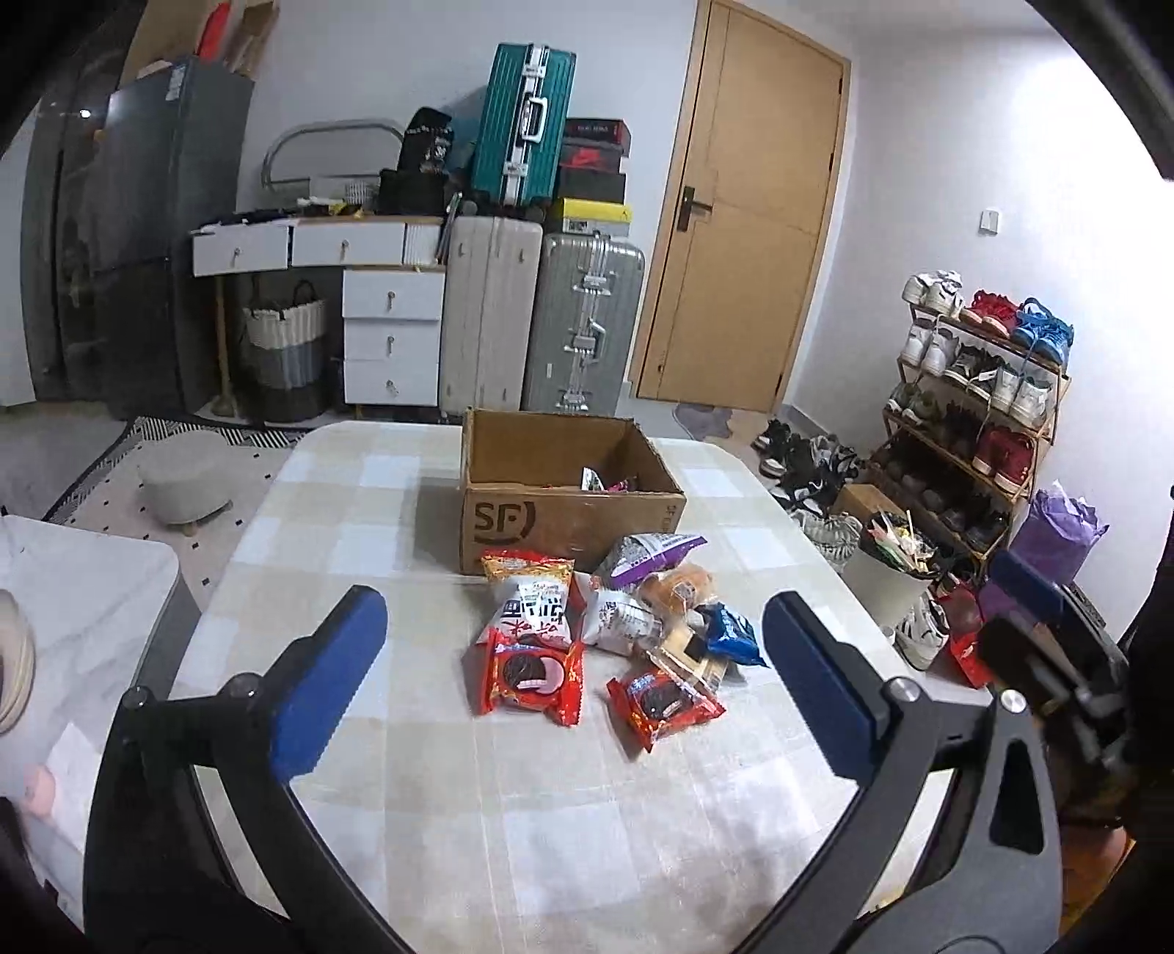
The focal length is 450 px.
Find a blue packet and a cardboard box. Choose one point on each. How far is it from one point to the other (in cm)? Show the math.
Blue packet: pixel (727, 630), depth ≈ 34.2 cm
Cardboard box: pixel (523, 461), depth ≈ 53.6 cm
Difference in the image plane ≈ 23.5 cm
Depth difference = 53.6 - 34.2 = 19.4 cm
Straight-line distance = √(difference in the image plane² + depth difference²) = √(23.5² + 19.4²) = 30.5 cm
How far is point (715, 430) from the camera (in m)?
2.06
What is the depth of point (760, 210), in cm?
184.9
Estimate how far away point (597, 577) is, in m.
0.38
